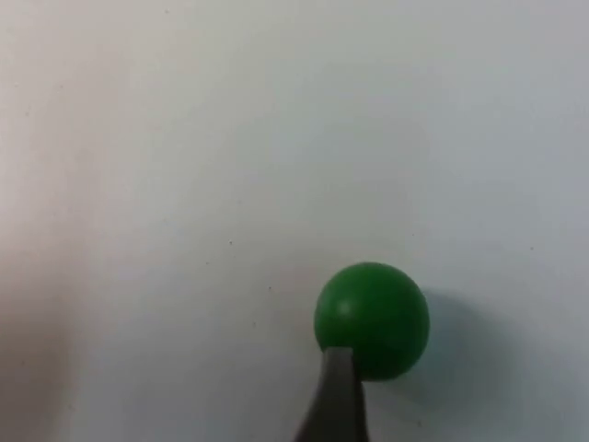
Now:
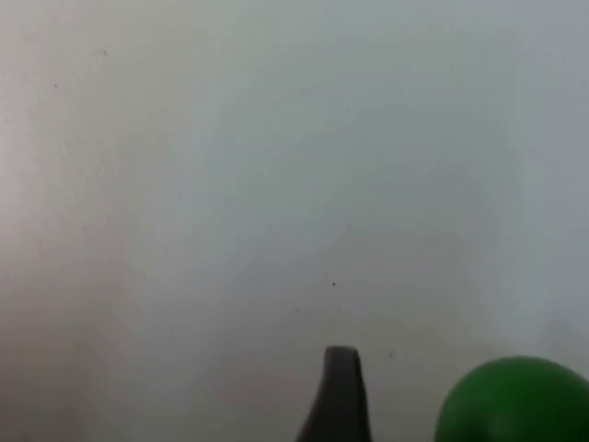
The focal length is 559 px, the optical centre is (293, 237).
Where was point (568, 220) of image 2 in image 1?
[392, 186]
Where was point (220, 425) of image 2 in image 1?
[163, 340]
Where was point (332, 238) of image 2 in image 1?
[235, 208]
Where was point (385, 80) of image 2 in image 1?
[268, 94]
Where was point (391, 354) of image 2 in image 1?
[277, 284]
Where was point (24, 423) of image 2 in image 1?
[26, 349]
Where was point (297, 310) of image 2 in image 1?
[213, 259]
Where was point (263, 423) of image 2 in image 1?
[192, 336]
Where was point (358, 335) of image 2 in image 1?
[254, 273]
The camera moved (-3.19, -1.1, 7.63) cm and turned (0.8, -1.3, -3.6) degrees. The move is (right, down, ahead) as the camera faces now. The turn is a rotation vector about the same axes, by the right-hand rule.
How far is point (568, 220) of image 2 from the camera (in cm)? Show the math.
Match in image 1: (392, 186)
Lens distortion: small
Corrected for the turn = (392, 186) rotated by (-0.8, 1.3, 3.6) degrees = (408, 200)
Disparity in x = 408 - 568 = -160 px
Pixels from centre = 408 - 293 = 115 px
Depth = (focal length · move right - pixels from centre · move ahead) / disparity = (559 · (-3.19) - 115 · 7.63) / (-160) = (-1783.21 - 877.45) / (-160) = -2660.66 / (-160) = 16.6 cm
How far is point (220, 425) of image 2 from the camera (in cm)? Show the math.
Match in image 1: (163, 340)
Lens distortion: small
Corrected for the turn = (163, 340) rotated by (-0.8, 1.3, 3.6) degrees = (170, 340)
Disparity in y = 340 - 425 = -85 px
Pixels from centre = 340 - 237 = 103 px
Depth = (focal length · move down - pixels from centre · move ahead) / disparity = (559 · (-1.1) - 103 · 7.63) / (-85) = (-614.9 - 785.89) / (-85) = -1400.79 / (-85) = 16.5 cm
